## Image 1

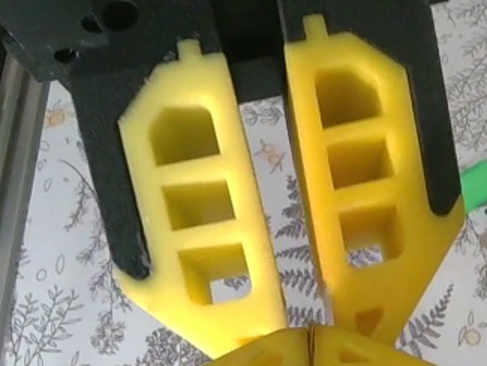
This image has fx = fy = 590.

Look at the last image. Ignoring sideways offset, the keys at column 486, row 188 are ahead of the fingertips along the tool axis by 21.8 cm.
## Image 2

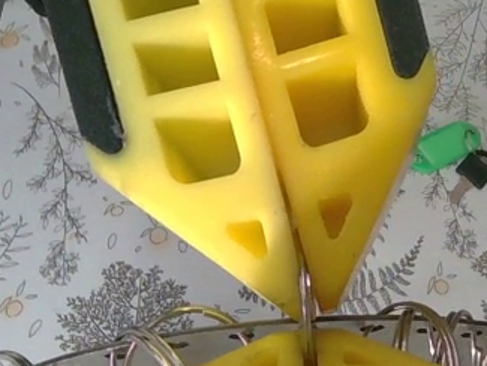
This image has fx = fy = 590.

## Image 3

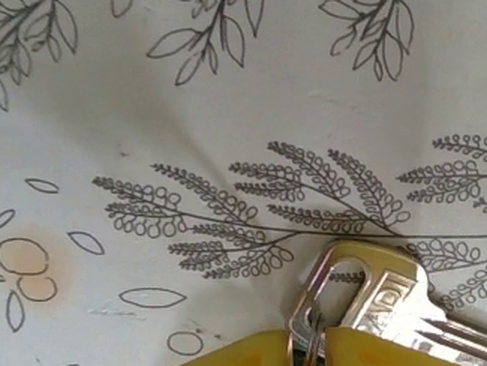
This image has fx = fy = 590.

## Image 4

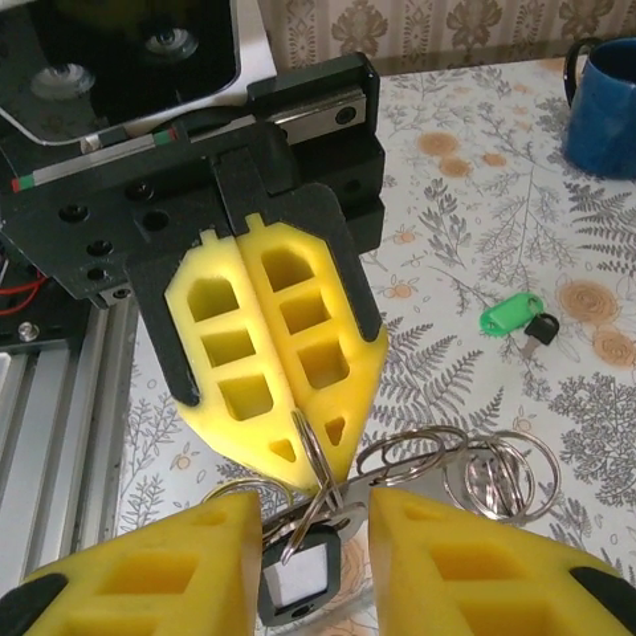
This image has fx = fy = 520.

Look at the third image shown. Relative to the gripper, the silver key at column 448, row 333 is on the right.
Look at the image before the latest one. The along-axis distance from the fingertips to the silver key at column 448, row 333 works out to 0.9 cm.
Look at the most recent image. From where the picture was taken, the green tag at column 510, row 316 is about 35.3 cm away.
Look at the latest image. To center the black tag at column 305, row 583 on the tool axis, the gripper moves 0.2 cm to the left and 3.3 cm down.
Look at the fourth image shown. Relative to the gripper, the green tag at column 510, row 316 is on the right.
